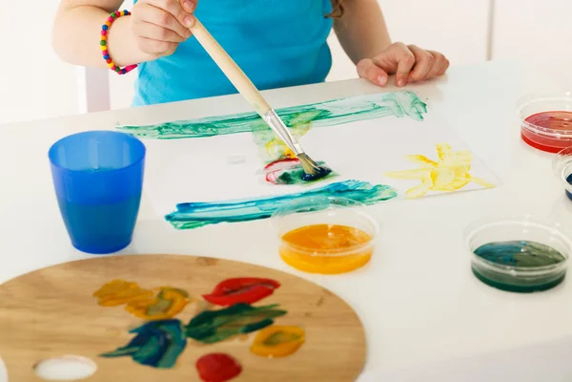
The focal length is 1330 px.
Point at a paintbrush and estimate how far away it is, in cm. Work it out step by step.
Location: (256, 100)
Endpoints: (195, 18), (321, 177)
Span in the image = √((321 - 195)² + (177 - 18)²) = 203 px
Actual span ≈ 17.0 cm
Depth = focal length · actual span / span in the image = 1330 · 17.0 / 203 = 111.4 cm
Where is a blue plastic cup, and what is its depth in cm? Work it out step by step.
Location: (98, 188)
Endpoints: (95, 131), (102, 253)
Span in the image = √((102 - 95)² + (253 - 131)²) = 122 px
Actual span ≈ 9.2 cm
Depth = focal length · actual span / span in the image = 1330 · 9.2 / 122 = 100.3 cm
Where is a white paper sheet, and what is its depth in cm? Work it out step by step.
Location: (319, 142)
Endpoints: (148, 174), (465, 145)
Span in the image = √((465 - 148)² + (174 - 145)²) = 318 px
Actual span ≈ 27.4 cm
Depth = focal length · actual span / span in the image = 1330 · 27.4 / 318 = 114.6 cm
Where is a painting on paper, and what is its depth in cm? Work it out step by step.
Location: (325, 135)
Endpoints: (148, 166), (465, 146)
Span in the image = √((465 - 148)² + (166 - 146)²) = 318 px
Actual span ≈ 27.4 cm
Depth = focal length · actual span / span in the image = 1330 · 27.4 / 318 = 114.6 cm
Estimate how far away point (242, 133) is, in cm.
119.2
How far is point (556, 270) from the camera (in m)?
0.960
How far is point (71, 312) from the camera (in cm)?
93.4
